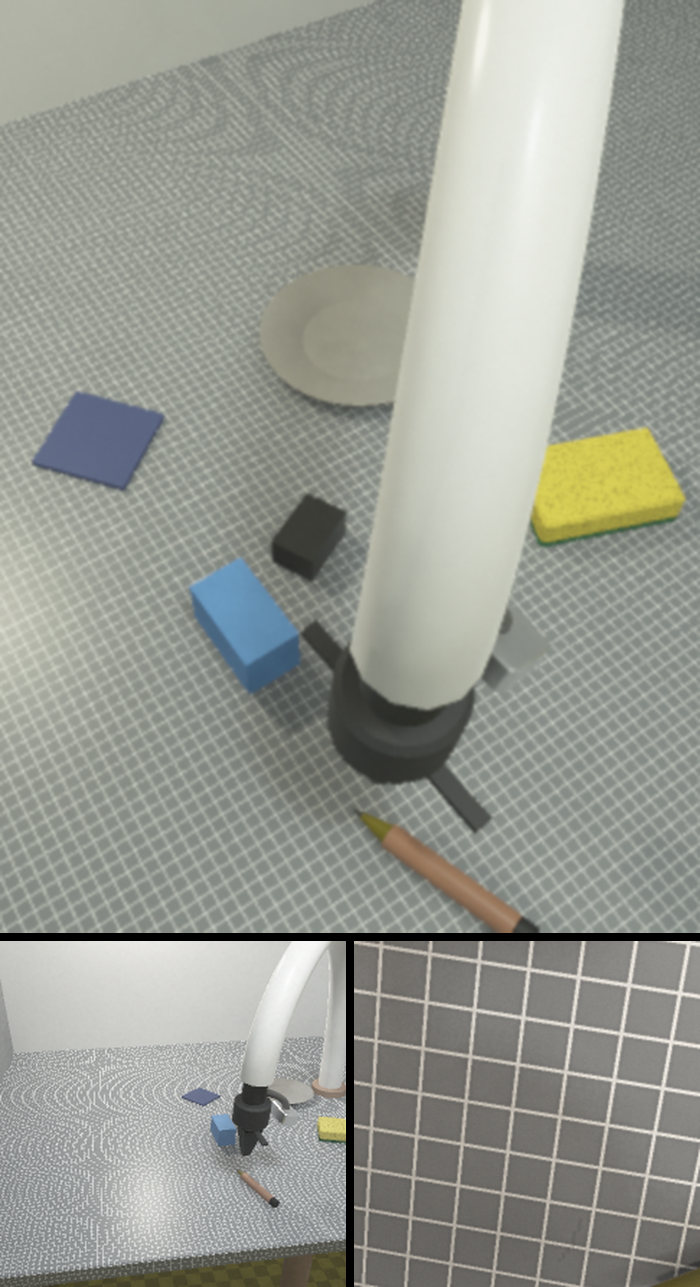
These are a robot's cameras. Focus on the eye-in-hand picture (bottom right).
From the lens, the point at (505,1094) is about 12.3 cm away.
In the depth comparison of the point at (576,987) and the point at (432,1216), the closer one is the point at (576,987).
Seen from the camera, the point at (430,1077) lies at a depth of 12.5 cm.
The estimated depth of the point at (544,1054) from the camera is 11.9 cm.
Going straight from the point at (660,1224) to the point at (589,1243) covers 1.4 cm.
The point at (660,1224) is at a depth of 12.8 cm.
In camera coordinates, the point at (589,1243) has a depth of 13.2 cm.
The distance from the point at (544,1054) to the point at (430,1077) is 2.2 cm.
